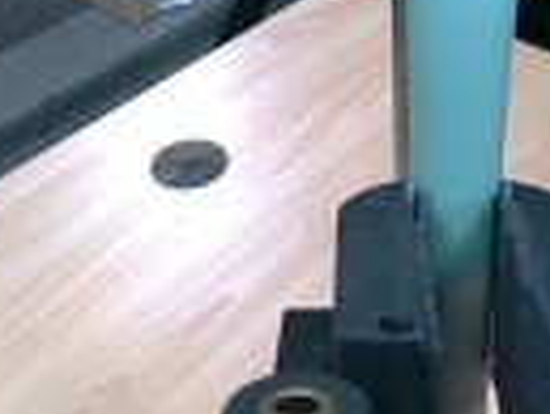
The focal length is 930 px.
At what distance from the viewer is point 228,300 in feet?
1.664

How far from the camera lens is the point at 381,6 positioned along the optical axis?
0.722 meters

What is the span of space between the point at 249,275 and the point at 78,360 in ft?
0.331

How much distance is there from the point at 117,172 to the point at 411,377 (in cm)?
53.3

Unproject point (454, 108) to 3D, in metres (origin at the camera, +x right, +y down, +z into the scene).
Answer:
(0.018, -0.010, 0.091)

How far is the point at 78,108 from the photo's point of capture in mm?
1709

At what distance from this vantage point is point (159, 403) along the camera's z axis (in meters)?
0.461

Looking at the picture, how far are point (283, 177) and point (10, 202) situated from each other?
16.7cm

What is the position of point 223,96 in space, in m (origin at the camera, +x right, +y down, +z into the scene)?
(-0.034, -0.077, 0.650)

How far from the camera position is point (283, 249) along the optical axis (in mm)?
531

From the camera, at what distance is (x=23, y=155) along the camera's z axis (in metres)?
1.613

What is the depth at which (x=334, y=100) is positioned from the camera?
0.634 metres

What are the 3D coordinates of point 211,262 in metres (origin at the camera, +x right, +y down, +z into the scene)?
(-0.035, 0.031, 0.529)

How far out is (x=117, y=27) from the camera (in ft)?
6.227

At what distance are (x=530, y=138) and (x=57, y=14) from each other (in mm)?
1537

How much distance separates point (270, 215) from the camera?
554 millimetres
